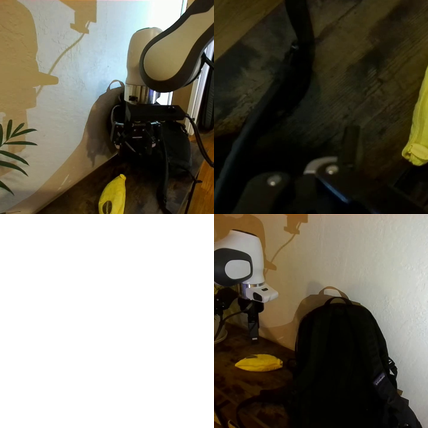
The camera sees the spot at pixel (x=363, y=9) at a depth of 13.4 in.
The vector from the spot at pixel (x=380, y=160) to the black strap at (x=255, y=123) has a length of 6.0 in.
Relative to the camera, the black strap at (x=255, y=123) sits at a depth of 12.5 in.
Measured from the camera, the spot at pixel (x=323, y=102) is 14.8 in away.
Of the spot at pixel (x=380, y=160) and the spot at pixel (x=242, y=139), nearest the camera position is the spot at pixel (x=242, y=139).
